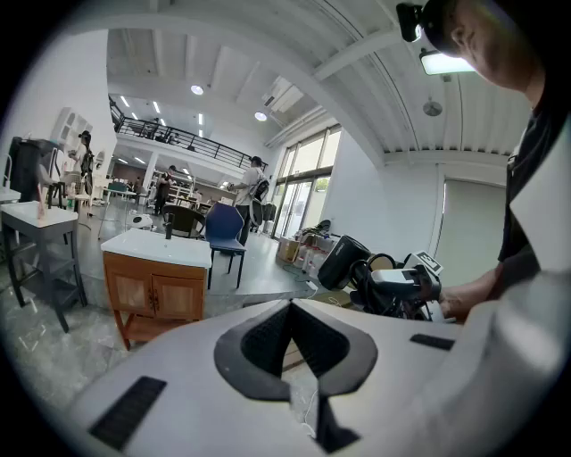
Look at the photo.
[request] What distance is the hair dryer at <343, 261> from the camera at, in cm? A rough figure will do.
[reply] It's roughly 25 cm from the lens.
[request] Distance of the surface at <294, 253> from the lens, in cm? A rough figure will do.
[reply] The surface at <294, 253> sits about 289 cm away.
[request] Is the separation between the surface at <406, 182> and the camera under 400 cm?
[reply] Yes.
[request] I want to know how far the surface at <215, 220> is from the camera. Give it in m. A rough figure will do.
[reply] Its depth is about 1.39 m.
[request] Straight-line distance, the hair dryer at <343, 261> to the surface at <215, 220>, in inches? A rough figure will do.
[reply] Estimated: 57 in.
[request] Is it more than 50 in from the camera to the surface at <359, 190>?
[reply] Yes.
